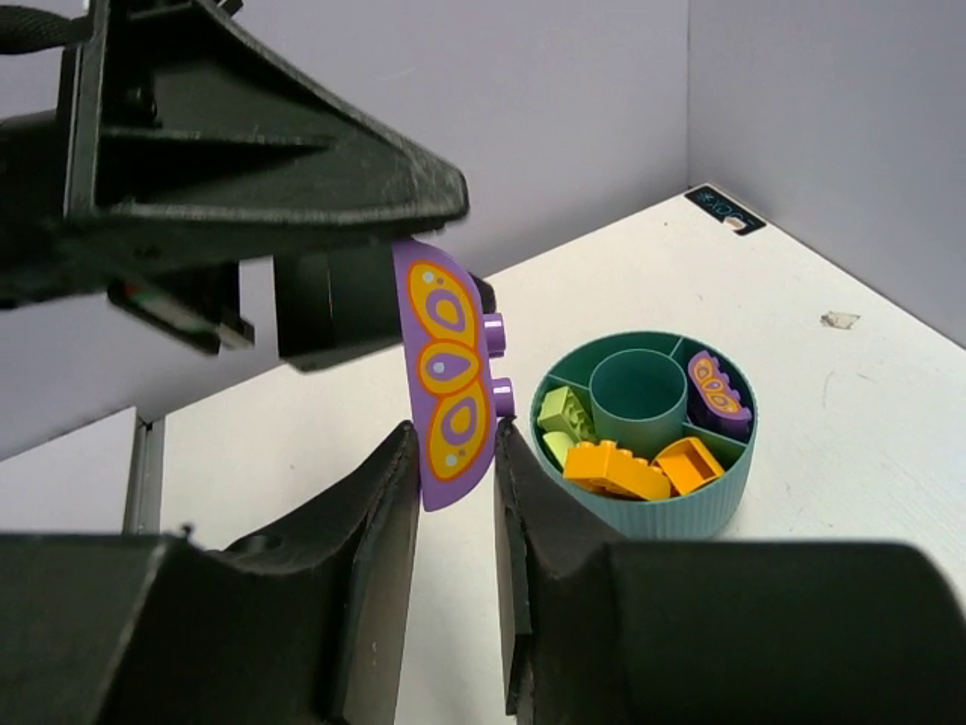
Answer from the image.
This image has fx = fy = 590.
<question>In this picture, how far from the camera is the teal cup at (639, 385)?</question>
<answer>Approx. 0.414 meters.</answer>
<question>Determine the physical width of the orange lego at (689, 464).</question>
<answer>Approx. 0.029 meters.</answer>
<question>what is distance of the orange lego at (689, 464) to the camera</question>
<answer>Approx. 0.377 meters.</answer>
